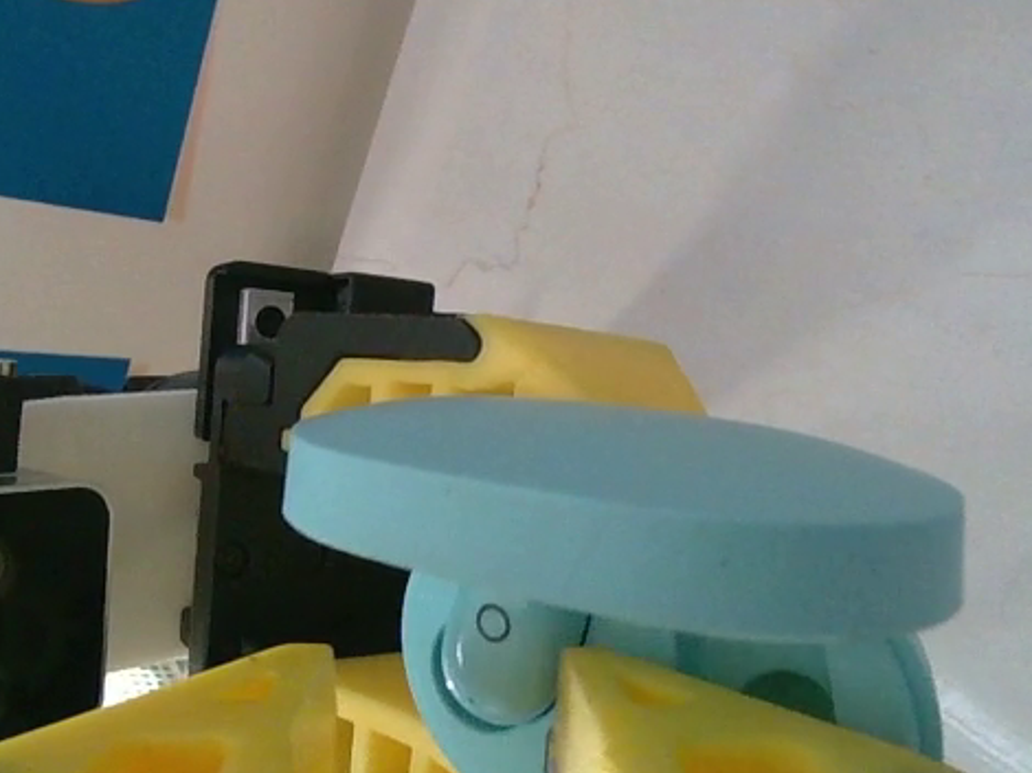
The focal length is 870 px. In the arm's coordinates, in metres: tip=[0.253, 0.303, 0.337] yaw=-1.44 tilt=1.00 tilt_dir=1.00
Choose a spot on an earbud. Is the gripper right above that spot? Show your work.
Earbud: pixel (492, 662)
Where the gripper would land: (457, 681)
Offset right in the image: about 0.004 m
Offset up in the image: about 0.002 m
Image right, in the arm's axes = (cos(yaw), sin(yaw)) = (cos(-1.44), sin(-1.44)) = (0.130, -0.991)
Image up, in the arm's axes = (-sin(yaw), cos(yaw)) = (0.991, 0.130)
Move = offset right * image right + offset up * image up = 0.004 * (0.130, -0.991) + 0.002 * (0.991, 0.130) = (0.003, -0.004) m
New position = tip + move = (0.253, 0.303) + (0.003, -0.004) = (0.256, 0.299) m
Distance to move = sqrt(0.003^2 + (-0.004)^2) = 0.005 m
Lined up (within 0.02 m)? 0.005 < 0.02, so yes
